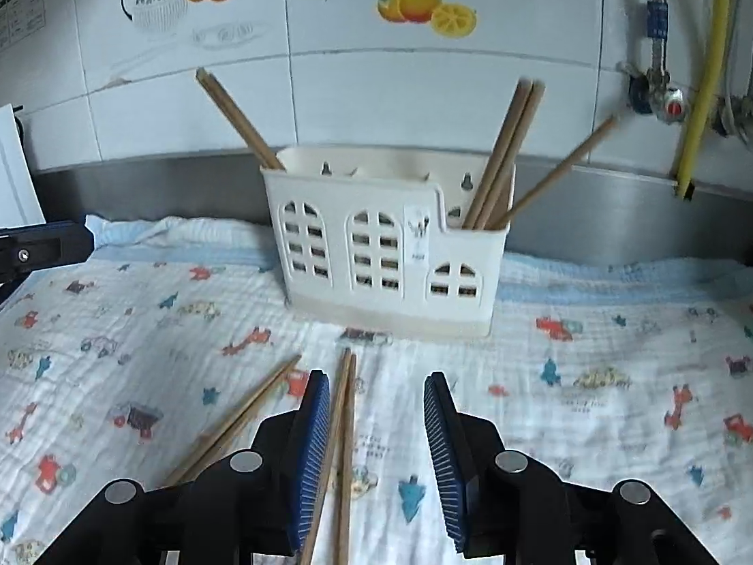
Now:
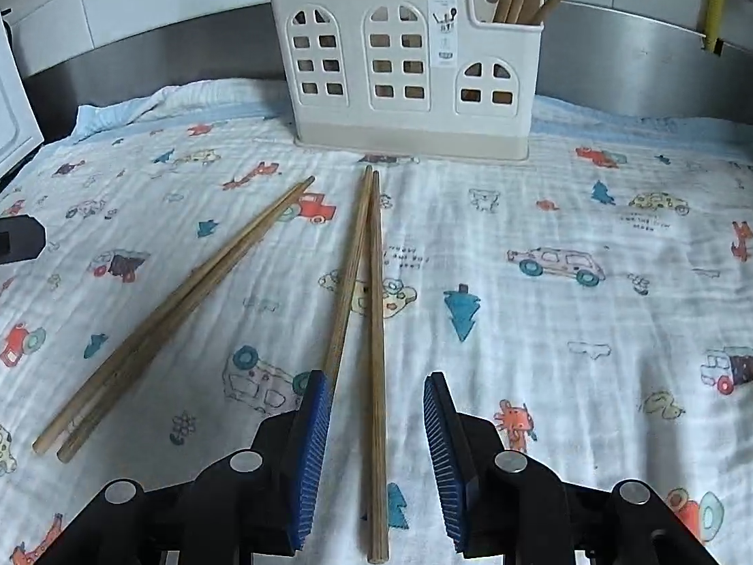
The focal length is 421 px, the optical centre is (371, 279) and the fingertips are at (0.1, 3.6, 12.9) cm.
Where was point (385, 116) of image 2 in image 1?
[364, 300]
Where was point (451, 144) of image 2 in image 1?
[421, 326]
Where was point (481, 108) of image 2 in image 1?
[448, 299]
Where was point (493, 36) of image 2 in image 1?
[461, 241]
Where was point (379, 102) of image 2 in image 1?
[359, 289]
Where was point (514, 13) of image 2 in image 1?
[482, 222]
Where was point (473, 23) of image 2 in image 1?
[444, 231]
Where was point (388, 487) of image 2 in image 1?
out of view
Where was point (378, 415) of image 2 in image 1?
out of view
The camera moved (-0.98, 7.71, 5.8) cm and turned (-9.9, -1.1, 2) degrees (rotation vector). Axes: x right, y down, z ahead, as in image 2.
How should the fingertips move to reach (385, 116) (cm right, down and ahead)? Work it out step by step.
In image 1: (364, 300)
Lens distortion: too large to triangulate
Estimated depth ≈ 29.4 cm
Right of the camera ≈ 1.0 cm
Down from the camera ≈ -12.0 cm
From the fingertips = (right, down, depth) - fingertips = (1.0, -12.0, 29.4) - (0.1, 3.6, 12.9) = (0.9, -15.6, 16.5) cm
Between the fingers? no
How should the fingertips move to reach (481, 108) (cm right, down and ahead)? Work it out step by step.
In image 1: (448, 299)
Lens distortion: too large to triangulate
Estimated depth ≈ 27.1 cm
Right of the camera ≈ 7.7 cm
Down from the camera ≈ -12.0 cm
From the fingertips = (right, down, depth) - fingertips = (7.7, -12.0, 27.1) - (0.1, 3.6, 12.9) = (7.6, -15.6, 14.2) cm
Between the fingers? no
